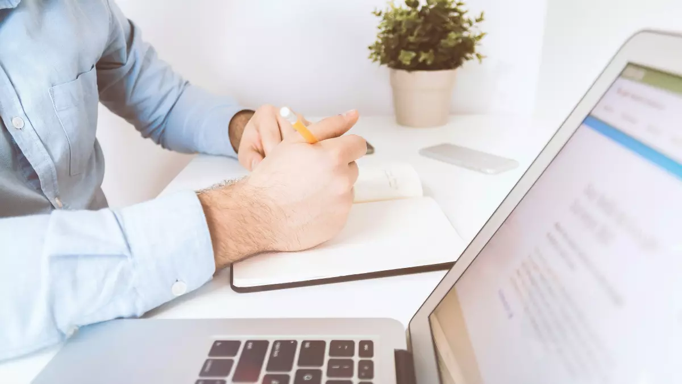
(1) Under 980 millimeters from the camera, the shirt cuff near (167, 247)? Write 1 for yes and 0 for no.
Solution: 1
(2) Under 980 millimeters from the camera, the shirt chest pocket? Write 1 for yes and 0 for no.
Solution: 1
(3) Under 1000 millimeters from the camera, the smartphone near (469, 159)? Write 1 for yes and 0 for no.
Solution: 1
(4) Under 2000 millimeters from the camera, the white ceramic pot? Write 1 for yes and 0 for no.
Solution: 1
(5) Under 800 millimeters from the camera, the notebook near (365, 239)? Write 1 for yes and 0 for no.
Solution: 1
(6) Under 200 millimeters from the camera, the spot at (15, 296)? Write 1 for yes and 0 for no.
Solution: 0
